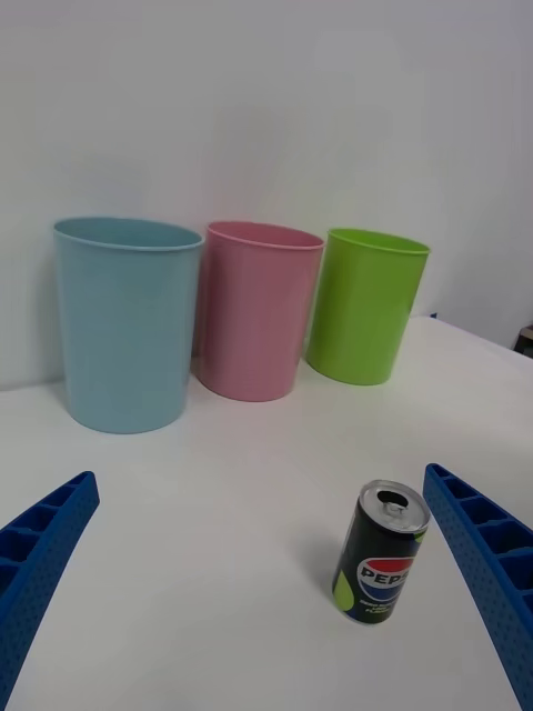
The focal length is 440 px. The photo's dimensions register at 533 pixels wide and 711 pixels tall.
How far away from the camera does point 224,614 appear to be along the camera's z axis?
0.335 metres

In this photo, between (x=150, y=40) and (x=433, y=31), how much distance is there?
0.491m

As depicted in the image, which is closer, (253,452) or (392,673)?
(392,673)

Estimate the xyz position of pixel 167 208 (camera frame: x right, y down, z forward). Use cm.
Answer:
(-13.2, -20.2, 58.8)

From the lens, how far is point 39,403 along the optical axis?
0.552m

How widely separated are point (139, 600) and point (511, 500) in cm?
41.8

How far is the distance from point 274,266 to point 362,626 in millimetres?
383

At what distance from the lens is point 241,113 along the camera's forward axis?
0.590m

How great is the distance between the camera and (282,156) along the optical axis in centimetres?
65.1

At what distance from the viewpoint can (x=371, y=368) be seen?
27.70 inches

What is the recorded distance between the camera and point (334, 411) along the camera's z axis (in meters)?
0.630

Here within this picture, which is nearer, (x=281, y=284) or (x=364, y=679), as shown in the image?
(x=364, y=679)

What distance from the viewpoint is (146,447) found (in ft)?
1.647

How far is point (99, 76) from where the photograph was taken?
0.487m

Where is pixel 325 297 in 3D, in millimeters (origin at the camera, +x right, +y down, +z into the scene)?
(97, -97, 696)

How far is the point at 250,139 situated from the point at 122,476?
47.6cm

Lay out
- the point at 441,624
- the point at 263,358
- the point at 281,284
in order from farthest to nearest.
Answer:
the point at 263,358
the point at 281,284
the point at 441,624

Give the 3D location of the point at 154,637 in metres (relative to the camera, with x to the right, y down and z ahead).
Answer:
(-0.080, 0.202, 0.313)

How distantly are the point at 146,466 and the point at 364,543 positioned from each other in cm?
25.6

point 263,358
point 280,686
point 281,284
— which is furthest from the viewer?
point 263,358

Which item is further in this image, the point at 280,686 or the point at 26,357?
the point at 26,357

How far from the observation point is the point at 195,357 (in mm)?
718

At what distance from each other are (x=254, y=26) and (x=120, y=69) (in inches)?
7.44
